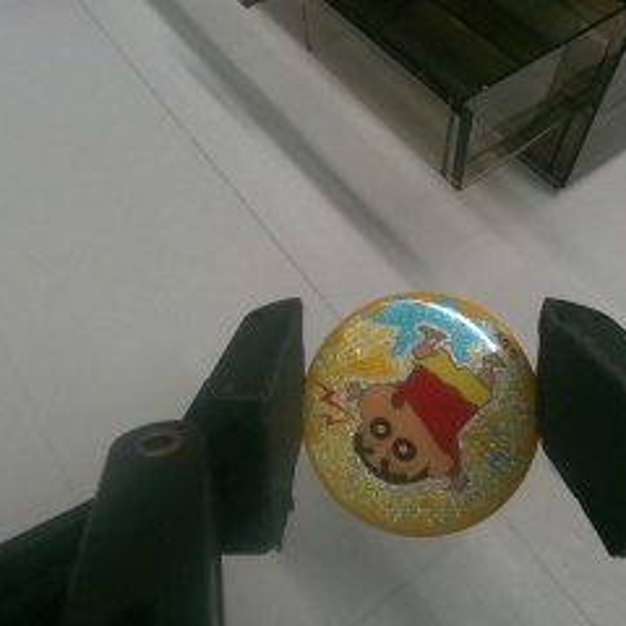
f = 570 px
With the gripper opened to 2 centimeters, will the round cartoon badge at (421,436) fit between the fingers? (yes/no) No
